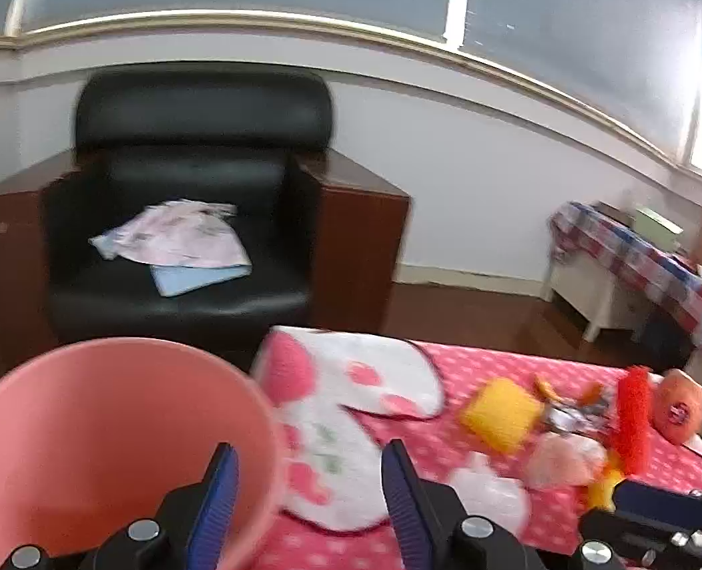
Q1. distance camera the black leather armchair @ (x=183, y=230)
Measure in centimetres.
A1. 86.6

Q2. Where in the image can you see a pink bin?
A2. (x=103, y=464)

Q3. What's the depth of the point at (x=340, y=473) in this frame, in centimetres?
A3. 25.9

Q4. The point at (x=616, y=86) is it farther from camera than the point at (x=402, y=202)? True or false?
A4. True

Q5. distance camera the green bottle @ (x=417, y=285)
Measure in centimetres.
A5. Not found

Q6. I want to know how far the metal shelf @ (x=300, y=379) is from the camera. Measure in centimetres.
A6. No metal shelf in view

